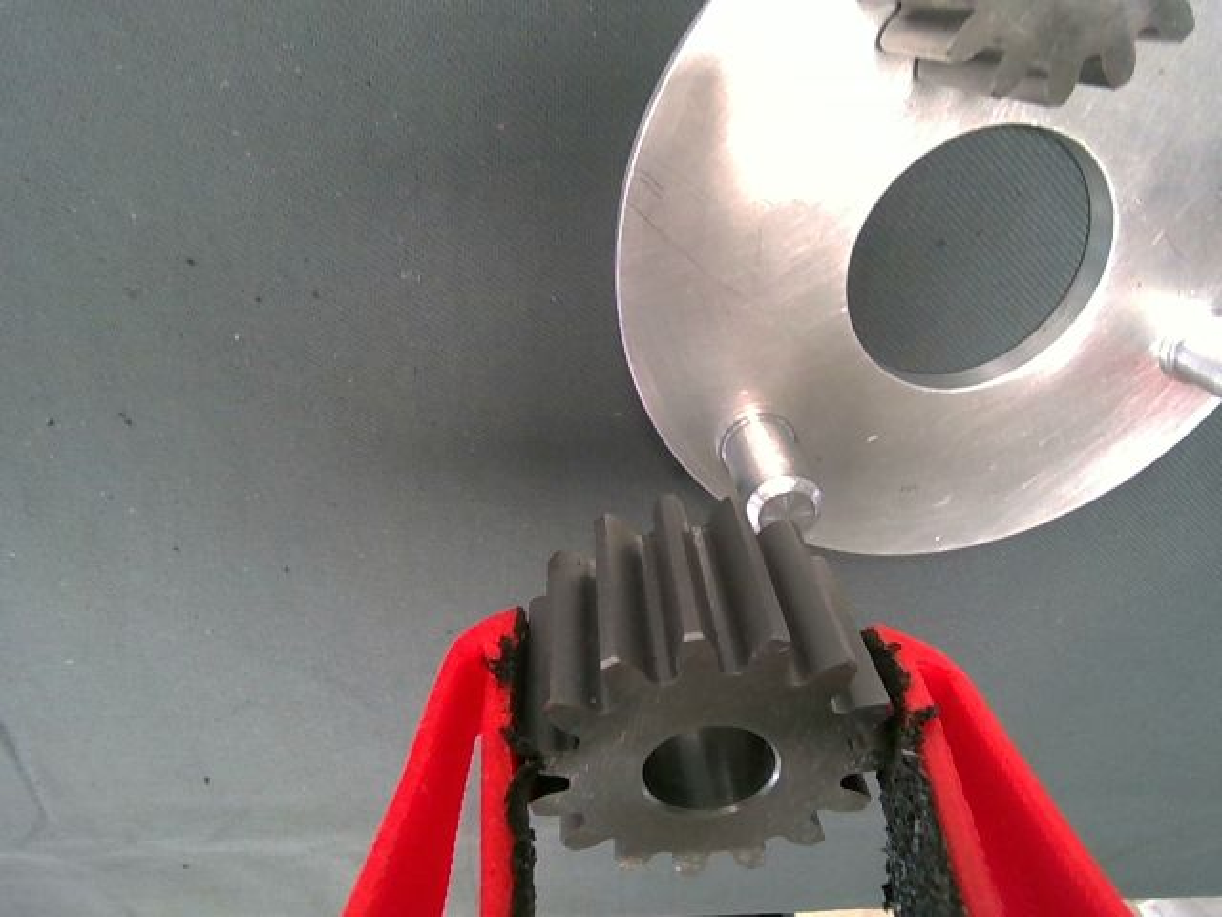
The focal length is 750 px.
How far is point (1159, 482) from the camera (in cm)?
17.5
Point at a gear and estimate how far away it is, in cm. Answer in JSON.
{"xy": [707, 705], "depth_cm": 7.7}
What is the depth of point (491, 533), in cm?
17.1
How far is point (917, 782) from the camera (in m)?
0.07
